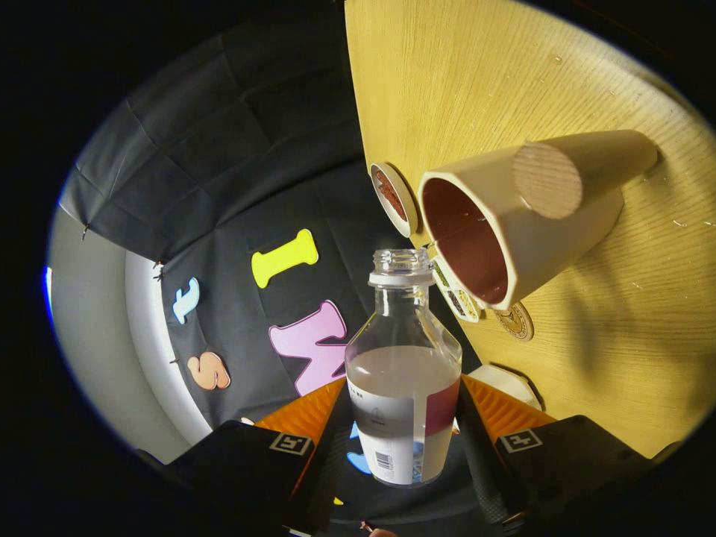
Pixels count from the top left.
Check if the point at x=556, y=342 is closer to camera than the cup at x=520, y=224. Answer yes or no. No
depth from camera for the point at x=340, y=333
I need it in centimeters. 77.6
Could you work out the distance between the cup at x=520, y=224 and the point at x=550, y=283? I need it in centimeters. 19.2
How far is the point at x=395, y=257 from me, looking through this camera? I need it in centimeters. 10.8
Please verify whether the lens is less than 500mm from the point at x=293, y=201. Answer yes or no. No
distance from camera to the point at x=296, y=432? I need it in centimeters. 7.8
